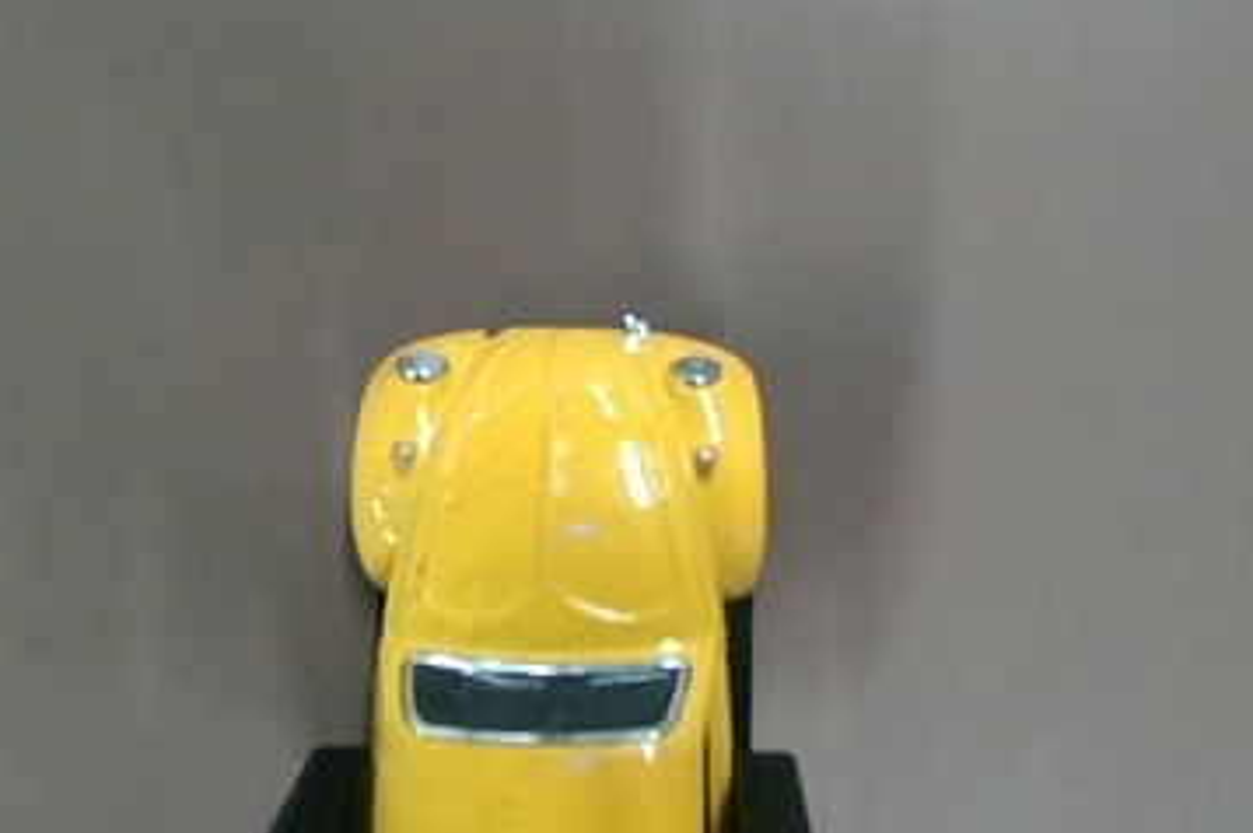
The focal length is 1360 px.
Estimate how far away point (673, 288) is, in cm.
17.2
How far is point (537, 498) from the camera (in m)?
0.135
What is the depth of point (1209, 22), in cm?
17.2
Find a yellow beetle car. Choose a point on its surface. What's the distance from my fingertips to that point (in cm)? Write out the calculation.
Where the fingertips would meet: pixel (560, 827), depth ~ 16.4 cm
Yellow beetle car: pixel (558, 484), depth ~ 13.5 cm
Ahead = object depth - fingertip depth = 13.5 - 16.4 = -2.9 cm
Right of the fingertips ~ 0.2 cm
Down from the fingertips ~ -4.5 cm
Distance = sqrt(ahead**2 + right**2 + down**2) = sqrt((-2.9)**2 + 0.2**2 + (-4.5)**2) = 5.4 cm
